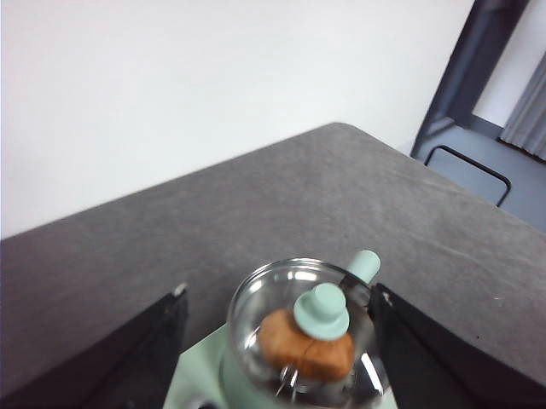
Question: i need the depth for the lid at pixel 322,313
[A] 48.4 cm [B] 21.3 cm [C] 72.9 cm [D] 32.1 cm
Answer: D

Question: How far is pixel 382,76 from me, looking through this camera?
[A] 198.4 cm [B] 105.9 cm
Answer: B

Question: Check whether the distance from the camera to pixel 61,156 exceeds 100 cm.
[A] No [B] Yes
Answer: A

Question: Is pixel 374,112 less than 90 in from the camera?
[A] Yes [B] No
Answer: A

